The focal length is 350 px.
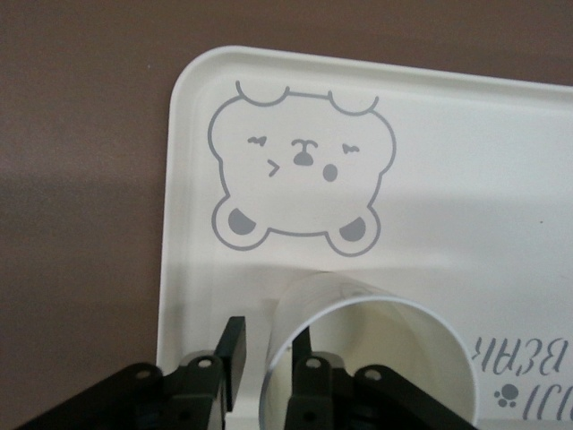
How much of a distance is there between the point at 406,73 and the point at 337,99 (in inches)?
1.56

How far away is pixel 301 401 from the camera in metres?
0.09

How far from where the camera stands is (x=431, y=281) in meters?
0.20

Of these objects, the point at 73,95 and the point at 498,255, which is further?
the point at 498,255

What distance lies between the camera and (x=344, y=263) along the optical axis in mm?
197

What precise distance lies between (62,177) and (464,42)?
235 millimetres

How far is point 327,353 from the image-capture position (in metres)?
0.13

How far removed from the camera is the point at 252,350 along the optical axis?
0.19m

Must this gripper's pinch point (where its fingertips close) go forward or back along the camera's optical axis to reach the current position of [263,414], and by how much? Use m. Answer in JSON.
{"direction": "back", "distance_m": 0.041}

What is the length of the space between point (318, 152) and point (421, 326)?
0.348 ft

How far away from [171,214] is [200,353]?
8.1cm

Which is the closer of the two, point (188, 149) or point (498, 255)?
point (188, 149)

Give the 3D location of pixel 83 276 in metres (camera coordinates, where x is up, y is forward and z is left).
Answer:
(-0.031, 0.186, 0.111)

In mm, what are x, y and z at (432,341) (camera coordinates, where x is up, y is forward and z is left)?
(-61, 170, -71)

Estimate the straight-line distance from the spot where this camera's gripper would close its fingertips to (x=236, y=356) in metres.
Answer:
0.03

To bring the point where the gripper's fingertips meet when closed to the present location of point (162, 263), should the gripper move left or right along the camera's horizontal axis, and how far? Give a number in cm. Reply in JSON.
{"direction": "left", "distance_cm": 5.5}

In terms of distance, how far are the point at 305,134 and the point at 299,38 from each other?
0.05 metres

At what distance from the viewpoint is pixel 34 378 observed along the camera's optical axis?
0.19 meters

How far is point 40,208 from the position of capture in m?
0.18

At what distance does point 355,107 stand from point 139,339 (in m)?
0.18

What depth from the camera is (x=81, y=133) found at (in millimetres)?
181

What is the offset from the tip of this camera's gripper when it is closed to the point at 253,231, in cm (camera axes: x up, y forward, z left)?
(5.5, 2.6, 0.9)

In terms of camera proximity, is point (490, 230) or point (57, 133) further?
point (490, 230)

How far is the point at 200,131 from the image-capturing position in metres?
0.18

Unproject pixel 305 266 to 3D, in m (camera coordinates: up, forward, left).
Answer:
(-0.027, 0.195, -0.009)
